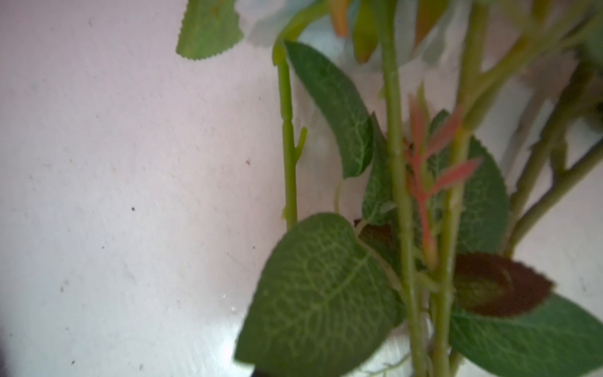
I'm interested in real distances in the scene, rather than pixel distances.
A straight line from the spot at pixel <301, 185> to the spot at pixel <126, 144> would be 0.09 m long.
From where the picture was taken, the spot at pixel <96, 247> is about 0.12 m away.
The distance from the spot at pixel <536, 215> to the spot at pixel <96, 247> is 0.20 m.
